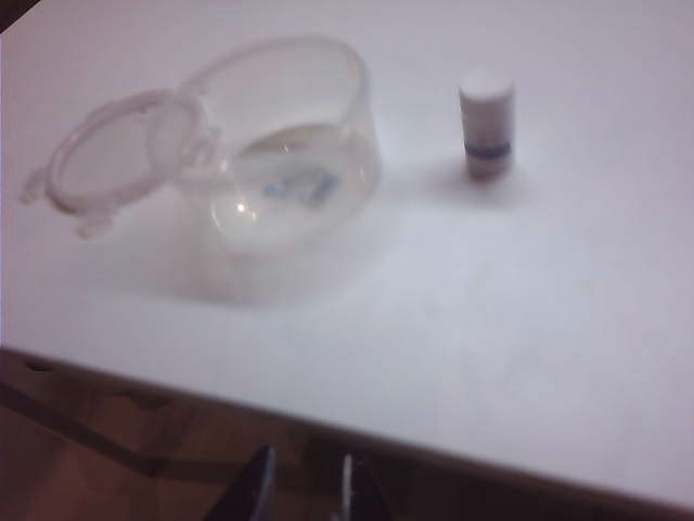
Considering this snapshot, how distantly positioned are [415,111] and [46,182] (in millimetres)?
351

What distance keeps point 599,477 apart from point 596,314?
0.080m

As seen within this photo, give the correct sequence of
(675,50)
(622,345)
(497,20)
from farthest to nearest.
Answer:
(497,20) → (675,50) → (622,345)

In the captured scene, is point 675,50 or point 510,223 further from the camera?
point 675,50

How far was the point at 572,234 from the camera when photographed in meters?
0.283

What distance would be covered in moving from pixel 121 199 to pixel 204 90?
123 mm

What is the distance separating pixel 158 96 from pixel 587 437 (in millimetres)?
487

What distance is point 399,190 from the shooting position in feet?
1.124

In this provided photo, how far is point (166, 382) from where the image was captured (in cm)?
29.3

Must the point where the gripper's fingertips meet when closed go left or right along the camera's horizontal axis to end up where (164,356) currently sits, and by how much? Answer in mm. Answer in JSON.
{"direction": "left", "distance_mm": 107}

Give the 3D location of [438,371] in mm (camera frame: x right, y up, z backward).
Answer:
(44, -58, -252)

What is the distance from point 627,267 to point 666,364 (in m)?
0.056

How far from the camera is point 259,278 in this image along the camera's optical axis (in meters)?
0.325

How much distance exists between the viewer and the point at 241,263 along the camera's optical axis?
1.109 feet

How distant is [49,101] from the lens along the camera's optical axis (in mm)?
586

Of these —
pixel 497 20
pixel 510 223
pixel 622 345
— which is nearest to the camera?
pixel 622 345

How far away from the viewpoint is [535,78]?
380mm

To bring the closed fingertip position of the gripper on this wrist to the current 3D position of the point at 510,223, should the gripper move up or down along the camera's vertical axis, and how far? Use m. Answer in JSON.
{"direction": "up", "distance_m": 0.059}

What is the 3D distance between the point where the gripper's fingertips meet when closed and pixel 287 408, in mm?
173

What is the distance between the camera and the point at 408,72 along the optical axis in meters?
0.431

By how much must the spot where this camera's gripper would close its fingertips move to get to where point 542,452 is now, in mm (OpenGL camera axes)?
(91, -47, -120)

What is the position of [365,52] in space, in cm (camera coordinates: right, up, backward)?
(1.2, 19.5, -46.8)

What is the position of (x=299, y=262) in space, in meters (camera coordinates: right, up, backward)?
(-0.035, -0.002, -0.325)

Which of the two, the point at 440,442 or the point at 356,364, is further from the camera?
the point at 356,364

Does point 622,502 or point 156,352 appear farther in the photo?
point 156,352

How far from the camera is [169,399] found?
297 millimetres

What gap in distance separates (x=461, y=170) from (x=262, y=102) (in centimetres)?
17.7
